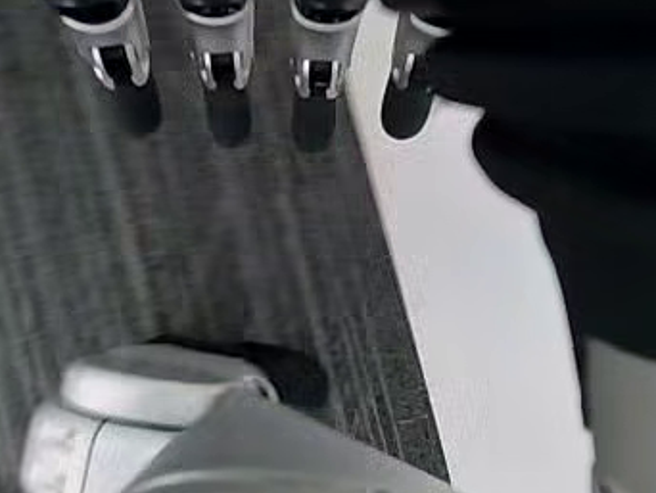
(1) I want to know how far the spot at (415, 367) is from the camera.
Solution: 603mm.
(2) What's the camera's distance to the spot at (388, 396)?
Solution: 594mm.
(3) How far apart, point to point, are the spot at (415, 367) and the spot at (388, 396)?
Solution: 40mm.
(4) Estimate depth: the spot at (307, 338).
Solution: 582mm.
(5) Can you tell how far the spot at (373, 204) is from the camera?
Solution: 609mm.
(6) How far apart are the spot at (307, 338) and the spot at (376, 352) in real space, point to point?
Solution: 72mm.
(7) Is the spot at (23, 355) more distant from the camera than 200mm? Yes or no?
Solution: Yes.
